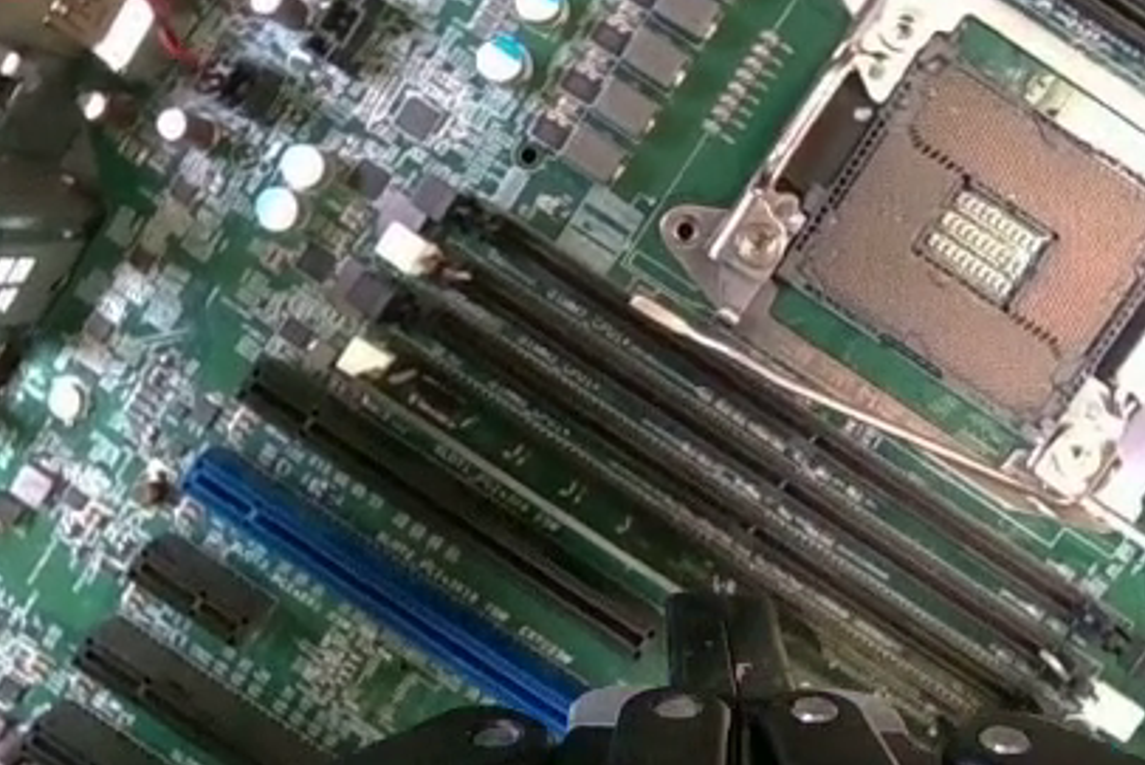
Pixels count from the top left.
Which way could the long black slot strips slide in the image and risk hitting the bare CPU socket, left or right?
=> Right
Gust hitting the long black slot strips on its outward-facing side: would it move left or right in the photo?
=> Left
Is the bare CPU socket neither left of the centre nor in the exact middle of the photo?
=> Yes
If you slide a sheet of paper down over the printed photo from its top edge, which of the bare CPU socket or the long black slot strips gets hidden first?
=> The bare CPU socket
